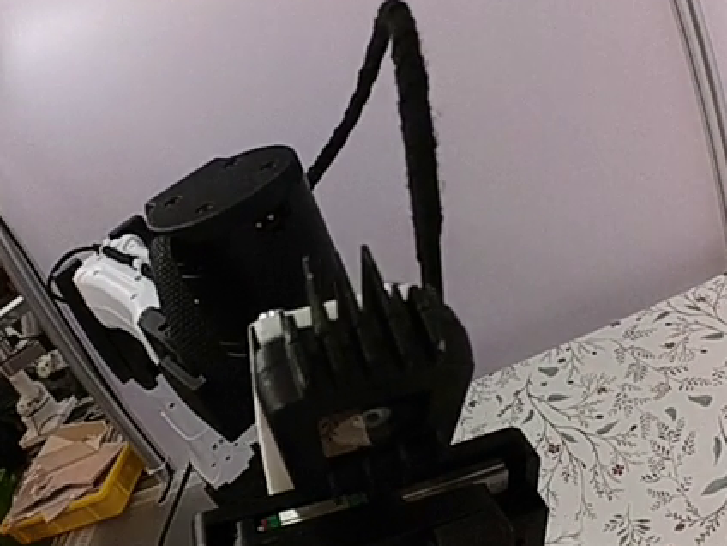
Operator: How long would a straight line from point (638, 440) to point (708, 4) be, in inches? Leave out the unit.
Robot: 22.3
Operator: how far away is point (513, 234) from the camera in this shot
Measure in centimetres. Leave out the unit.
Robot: 79.8
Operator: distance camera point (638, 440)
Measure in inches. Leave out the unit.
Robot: 22.9
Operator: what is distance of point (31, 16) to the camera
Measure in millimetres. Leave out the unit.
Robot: 666
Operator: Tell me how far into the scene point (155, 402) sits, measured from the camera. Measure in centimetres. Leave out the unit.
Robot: 90.6
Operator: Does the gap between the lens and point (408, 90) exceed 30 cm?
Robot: No.
